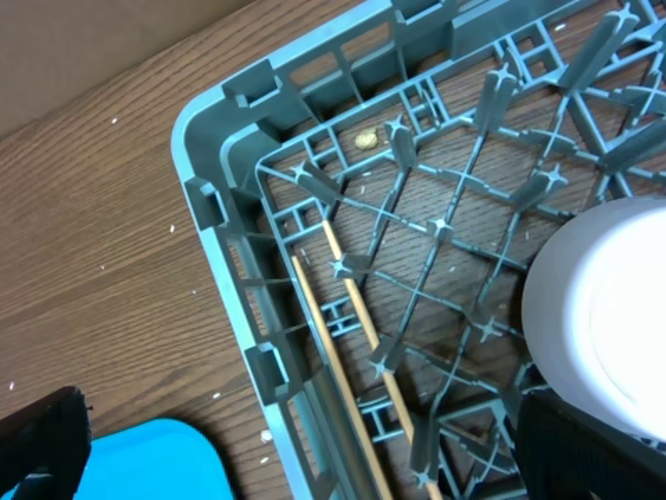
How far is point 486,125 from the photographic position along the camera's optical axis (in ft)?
0.897

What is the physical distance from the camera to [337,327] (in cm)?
30.5

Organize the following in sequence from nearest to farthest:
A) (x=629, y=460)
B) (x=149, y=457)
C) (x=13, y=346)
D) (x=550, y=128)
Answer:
(x=629, y=460), (x=550, y=128), (x=149, y=457), (x=13, y=346)

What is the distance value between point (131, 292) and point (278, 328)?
0.168 meters

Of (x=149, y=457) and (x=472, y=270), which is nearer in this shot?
(x=472, y=270)

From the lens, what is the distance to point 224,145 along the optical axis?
0.275 metres

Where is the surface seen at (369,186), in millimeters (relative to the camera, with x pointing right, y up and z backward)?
(25, 43, -313)

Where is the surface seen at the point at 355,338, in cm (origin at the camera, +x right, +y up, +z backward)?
(1.5, -5.9, -30.5)

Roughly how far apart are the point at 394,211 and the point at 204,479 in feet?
0.799

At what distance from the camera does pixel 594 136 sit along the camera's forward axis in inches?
10.80

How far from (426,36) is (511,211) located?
0.118 m

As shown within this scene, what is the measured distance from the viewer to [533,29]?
0.283 m

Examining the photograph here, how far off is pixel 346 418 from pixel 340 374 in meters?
0.027

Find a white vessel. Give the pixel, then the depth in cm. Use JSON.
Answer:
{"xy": [638, 327], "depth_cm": 19.2}

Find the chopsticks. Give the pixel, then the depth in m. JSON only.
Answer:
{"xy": [333, 352], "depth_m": 0.292}

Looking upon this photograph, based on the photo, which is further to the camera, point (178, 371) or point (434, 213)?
point (178, 371)

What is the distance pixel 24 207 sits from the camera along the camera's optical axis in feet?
1.282

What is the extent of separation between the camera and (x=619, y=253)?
0.194 m

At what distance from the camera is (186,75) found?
0.356 m

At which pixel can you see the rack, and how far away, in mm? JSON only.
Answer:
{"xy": [225, 181], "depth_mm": 275}
